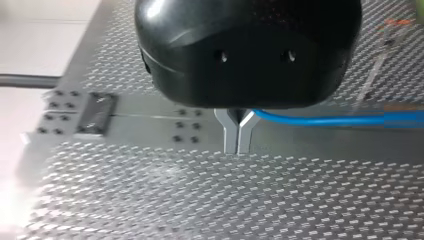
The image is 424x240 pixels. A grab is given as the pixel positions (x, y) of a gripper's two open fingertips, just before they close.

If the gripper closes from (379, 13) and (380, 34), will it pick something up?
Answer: No

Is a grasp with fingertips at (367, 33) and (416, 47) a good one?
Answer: Yes

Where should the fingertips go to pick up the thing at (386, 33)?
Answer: [[375, 34], [408, 44]]

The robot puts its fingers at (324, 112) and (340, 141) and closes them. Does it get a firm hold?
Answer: Yes

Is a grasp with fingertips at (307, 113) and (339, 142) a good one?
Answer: Yes

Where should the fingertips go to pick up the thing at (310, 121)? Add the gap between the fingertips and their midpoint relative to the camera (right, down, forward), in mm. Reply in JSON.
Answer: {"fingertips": [[334, 112], [343, 140]], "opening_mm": 59, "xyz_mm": [212, -6, 524]}

